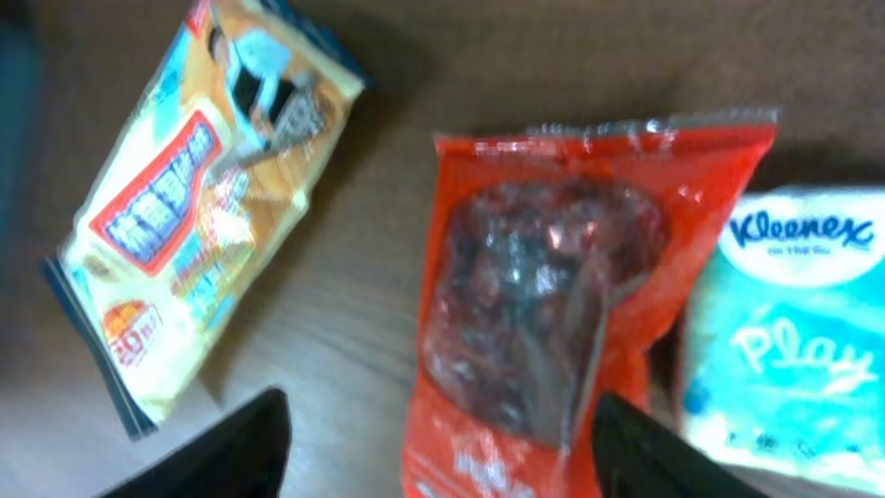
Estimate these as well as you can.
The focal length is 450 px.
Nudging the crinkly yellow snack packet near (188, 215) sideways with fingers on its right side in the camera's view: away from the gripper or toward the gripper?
away from the gripper
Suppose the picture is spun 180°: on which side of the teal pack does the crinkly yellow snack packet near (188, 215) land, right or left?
right
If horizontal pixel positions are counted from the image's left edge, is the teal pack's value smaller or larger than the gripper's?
larger
